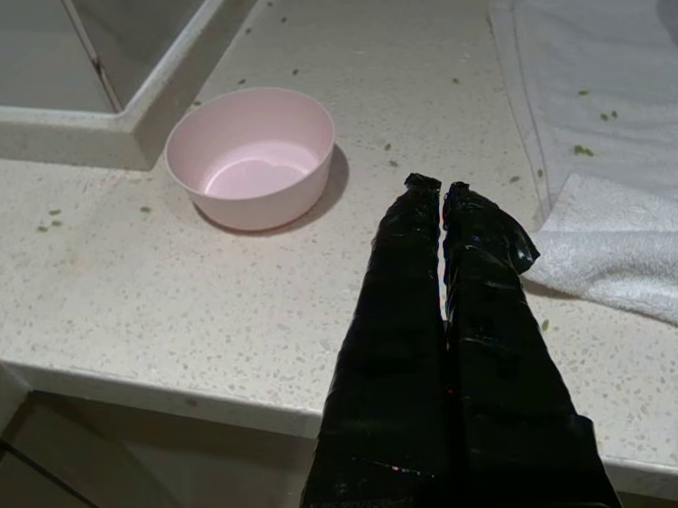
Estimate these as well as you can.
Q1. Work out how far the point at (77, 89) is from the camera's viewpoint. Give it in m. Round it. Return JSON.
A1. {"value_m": 0.44}

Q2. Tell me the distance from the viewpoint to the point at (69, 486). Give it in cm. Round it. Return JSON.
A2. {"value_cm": 46}

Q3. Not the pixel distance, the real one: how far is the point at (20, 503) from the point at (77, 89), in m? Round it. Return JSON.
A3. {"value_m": 0.29}

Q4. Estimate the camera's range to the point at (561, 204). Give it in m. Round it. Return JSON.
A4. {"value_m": 0.37}

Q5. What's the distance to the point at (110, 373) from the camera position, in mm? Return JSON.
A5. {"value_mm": 361}

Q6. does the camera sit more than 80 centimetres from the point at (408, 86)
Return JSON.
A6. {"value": false}

